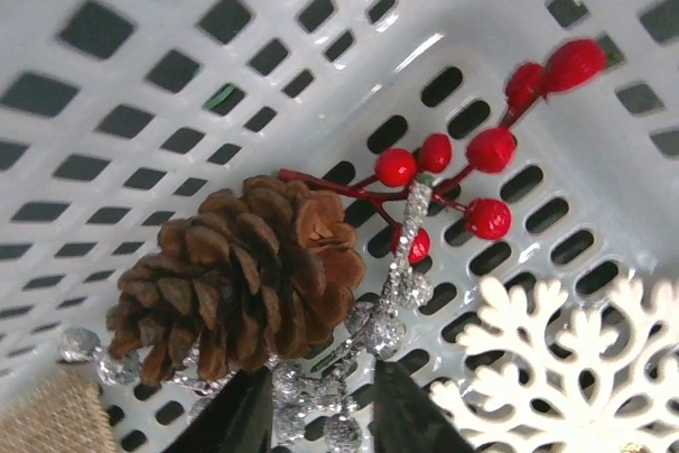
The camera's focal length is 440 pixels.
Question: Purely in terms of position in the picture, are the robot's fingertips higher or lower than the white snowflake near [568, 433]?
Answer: In the picture, the robot's fingertips appear higher than the white snowflake near [568, 433].

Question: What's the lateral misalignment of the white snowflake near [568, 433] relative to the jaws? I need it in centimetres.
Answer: Roughly 5.8 cm right for the white snowflake near [568, 433].

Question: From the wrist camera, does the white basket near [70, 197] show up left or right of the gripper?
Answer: The answer is left.

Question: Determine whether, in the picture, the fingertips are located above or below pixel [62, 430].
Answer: The fingertips appear above pixel [62, 430] in the picture.

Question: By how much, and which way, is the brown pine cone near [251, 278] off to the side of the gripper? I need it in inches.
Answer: Maybe 0.5 in left.

